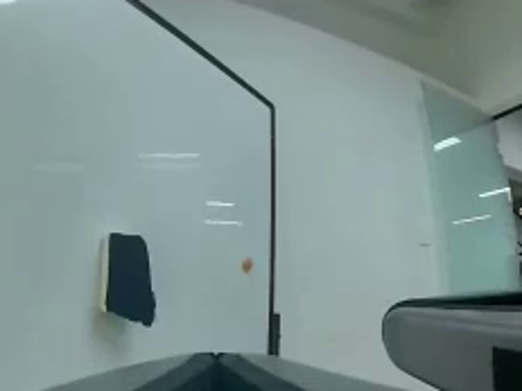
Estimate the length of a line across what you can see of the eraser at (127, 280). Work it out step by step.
Real span ~ 12.8 cm
Edges: (125, 233), (129, 321)
Apparent span = sqrt((129 - 125)**2 + (321 - 233)**2) = 88 px
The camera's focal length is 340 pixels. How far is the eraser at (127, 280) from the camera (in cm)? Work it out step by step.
Distance = focal length * real span / apparent span = 340 * 12.8 / 88 = 49.5 cm
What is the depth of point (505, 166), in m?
2.294
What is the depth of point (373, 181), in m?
1.666
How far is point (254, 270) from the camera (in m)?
0.801
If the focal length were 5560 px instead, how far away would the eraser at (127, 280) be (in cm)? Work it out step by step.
Distance = focal length * real span / apparent span = 5560 * 12.8 / 88 = 808.7 cm
